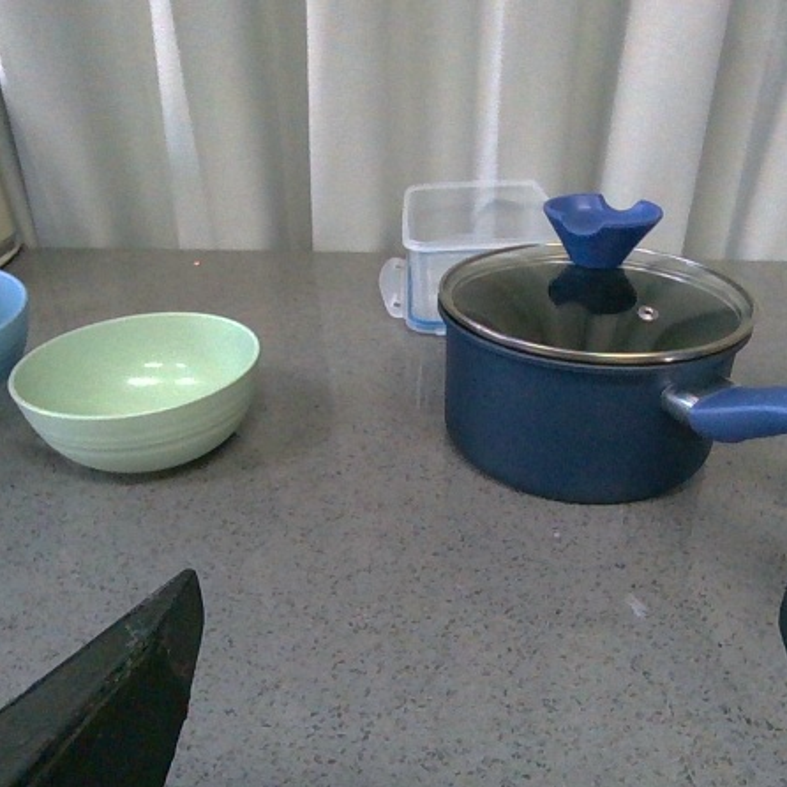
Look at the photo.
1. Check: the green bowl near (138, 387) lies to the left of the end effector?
Yes.
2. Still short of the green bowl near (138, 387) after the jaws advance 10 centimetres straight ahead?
Yes.
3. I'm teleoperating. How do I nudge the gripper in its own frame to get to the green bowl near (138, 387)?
Left: 19.1 centimetres, down: 13.1 centimetres, forward: 32.8 centimetres.
